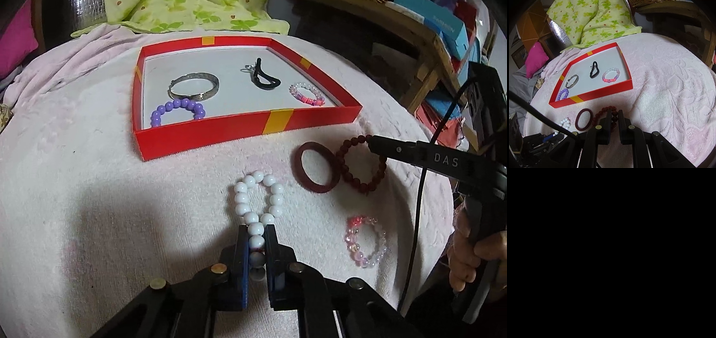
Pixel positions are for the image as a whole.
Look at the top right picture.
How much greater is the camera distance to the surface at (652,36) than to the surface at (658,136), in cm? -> 29.8 cm
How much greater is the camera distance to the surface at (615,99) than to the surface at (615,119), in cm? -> 5.1 cm
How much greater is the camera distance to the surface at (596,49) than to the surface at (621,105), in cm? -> 17.7 cm
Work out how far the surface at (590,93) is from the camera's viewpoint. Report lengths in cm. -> 17.0 cm
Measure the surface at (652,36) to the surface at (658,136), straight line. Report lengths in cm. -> 51.9 cm
